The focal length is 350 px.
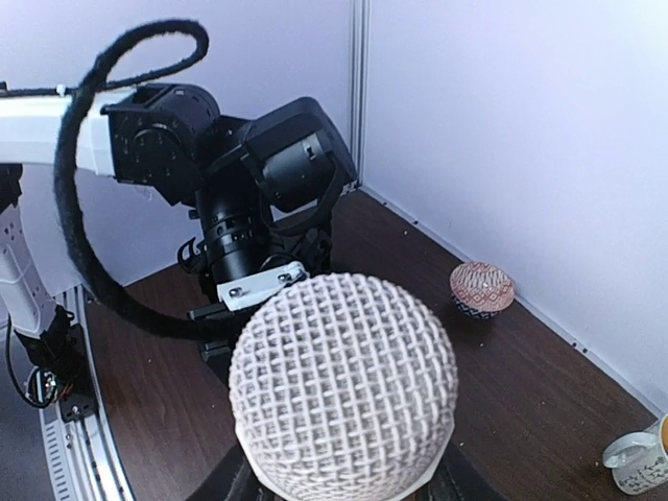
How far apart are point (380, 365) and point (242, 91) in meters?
0.69

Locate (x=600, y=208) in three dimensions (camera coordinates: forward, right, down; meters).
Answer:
(0.444, 0.405, -0.062)

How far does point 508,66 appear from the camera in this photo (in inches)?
18.91

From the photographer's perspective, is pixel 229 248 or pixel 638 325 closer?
pixel 229 248

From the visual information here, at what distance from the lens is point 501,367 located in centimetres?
50.4

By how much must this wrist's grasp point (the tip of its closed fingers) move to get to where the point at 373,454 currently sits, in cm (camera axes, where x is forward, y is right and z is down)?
(-3.8, 0.4, -1.9)

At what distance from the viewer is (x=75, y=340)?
0.50 metres

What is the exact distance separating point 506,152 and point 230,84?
1.730 ft

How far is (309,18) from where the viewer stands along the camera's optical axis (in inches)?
24.47

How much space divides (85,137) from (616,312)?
2.378ft

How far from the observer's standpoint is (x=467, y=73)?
55.2cm

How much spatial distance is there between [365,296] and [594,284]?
0.60 meters

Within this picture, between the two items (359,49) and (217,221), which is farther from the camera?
(359,49)

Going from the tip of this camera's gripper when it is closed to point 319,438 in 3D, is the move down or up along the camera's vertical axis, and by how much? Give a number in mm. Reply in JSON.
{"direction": "up", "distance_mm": 22}

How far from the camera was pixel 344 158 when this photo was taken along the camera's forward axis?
237 mm

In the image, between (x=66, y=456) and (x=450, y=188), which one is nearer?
(x=66, y=456)

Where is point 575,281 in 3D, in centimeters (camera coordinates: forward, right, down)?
(52.3, 41.3, 5.8)

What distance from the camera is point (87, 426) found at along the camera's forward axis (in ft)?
1.30

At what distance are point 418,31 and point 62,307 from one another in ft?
2.57

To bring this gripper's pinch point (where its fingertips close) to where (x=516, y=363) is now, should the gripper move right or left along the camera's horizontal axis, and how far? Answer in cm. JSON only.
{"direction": "right", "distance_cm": 28.7}

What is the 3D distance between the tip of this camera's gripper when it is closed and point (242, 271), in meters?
0.17

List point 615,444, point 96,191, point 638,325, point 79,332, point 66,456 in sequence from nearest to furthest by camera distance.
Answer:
point 615,444, point 66,456, point 638,325, point 79,332, point 96,191

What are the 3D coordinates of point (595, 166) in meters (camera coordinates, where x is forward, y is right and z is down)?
(0.428, 0.386, -0.123)

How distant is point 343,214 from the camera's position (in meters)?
0.82

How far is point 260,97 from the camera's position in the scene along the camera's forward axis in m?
0.67

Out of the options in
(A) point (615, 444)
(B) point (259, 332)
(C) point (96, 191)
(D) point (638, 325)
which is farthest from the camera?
(C) point (96, 191)

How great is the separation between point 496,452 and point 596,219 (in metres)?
0.38
